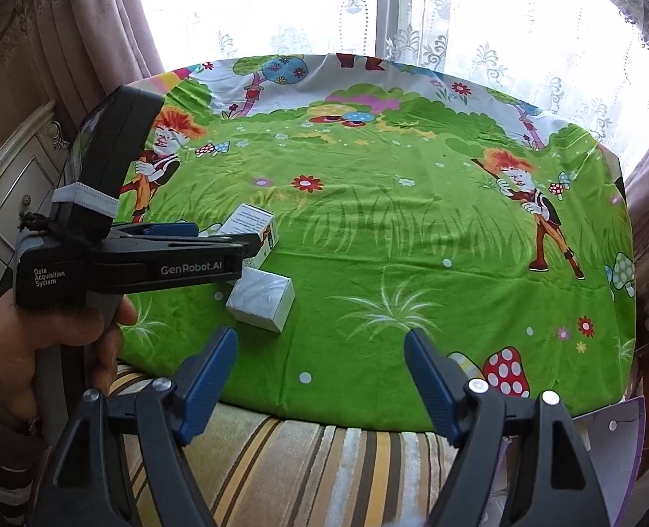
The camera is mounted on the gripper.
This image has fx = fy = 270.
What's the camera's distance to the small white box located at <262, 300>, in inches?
8.4 inches
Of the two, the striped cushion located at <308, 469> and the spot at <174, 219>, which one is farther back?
The spot at <174, 219>
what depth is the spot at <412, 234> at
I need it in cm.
28.7 centimetres
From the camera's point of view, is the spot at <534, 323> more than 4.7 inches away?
Yes
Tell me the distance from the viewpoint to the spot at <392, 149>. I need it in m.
0.372 metres
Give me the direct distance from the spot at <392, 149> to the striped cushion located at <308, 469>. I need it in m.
0.398 metres
